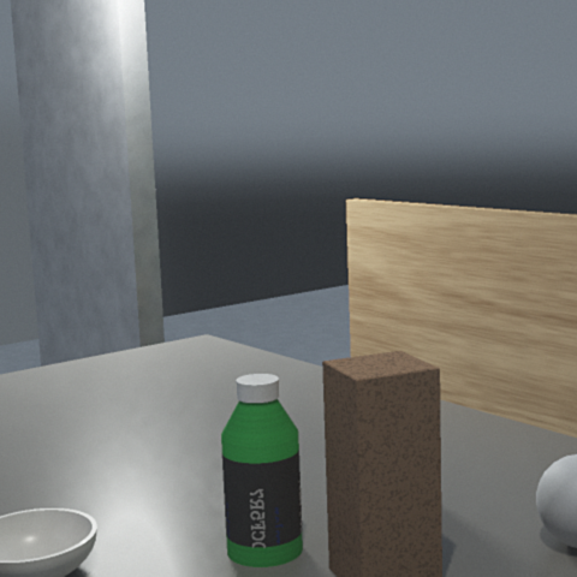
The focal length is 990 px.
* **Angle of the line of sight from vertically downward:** 80°
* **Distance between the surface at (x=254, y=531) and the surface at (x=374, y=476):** 0.114 meters
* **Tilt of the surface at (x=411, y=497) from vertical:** 0°
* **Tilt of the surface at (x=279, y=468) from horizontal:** 90°
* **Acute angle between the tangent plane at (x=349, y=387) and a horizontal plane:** 90°
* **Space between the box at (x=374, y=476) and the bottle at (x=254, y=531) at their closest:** 0.030 meters
